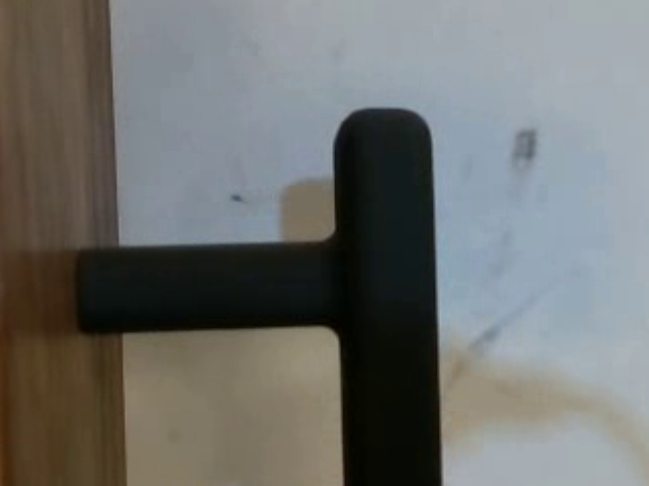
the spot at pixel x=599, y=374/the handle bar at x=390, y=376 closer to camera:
the handle bar at x=390, y=376
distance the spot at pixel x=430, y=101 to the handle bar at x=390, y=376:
10.5 cm
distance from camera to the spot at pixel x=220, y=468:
25.5 cm
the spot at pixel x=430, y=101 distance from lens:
26.1 cm
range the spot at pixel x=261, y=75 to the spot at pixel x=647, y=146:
8.4 cm
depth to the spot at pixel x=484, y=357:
25.8 cm
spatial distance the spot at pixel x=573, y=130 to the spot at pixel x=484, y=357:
5.3 cm
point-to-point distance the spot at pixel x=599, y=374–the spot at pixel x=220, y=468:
8.3 cm
